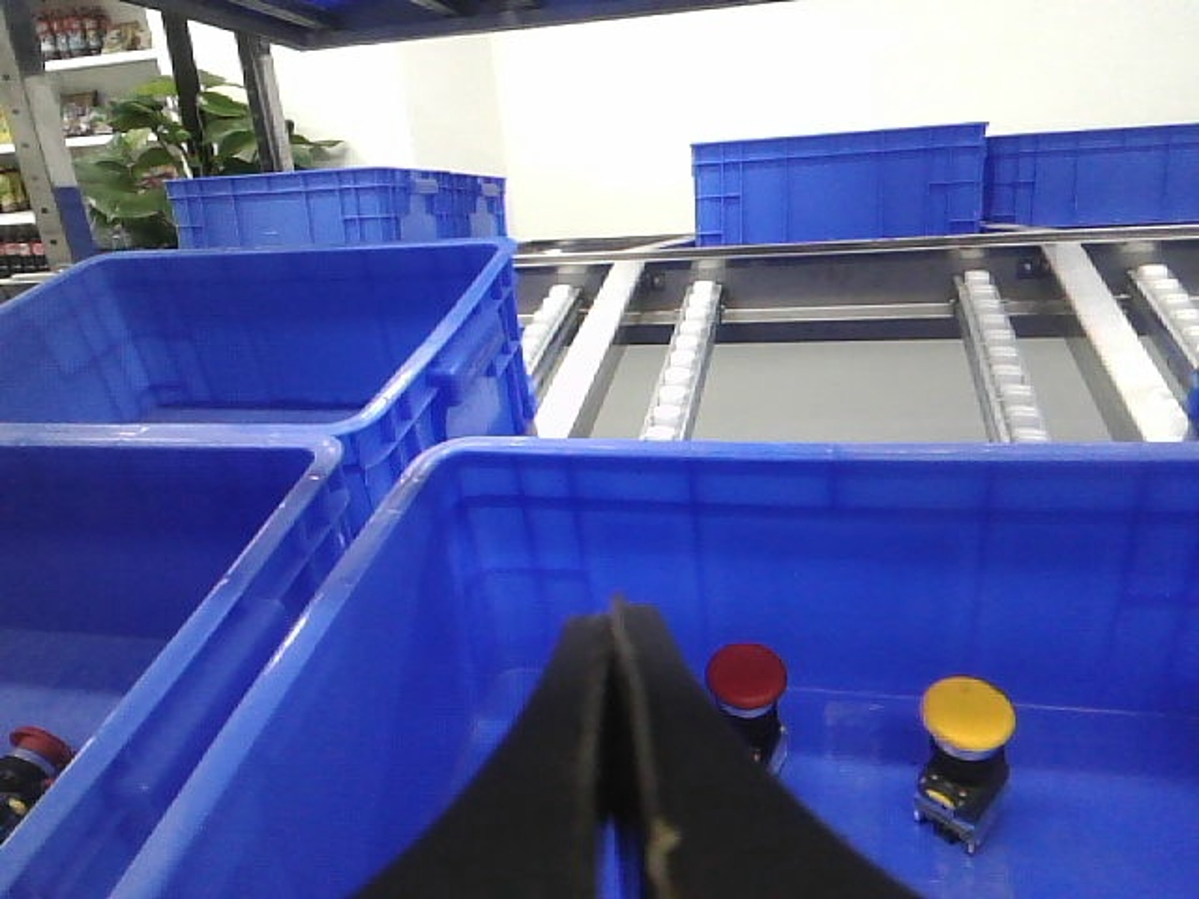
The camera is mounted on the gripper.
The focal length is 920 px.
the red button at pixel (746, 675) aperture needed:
37 millimetres
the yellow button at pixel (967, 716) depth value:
409 millimetres
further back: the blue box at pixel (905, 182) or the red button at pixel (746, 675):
the blue box
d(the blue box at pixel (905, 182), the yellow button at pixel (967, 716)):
1161 millimetres
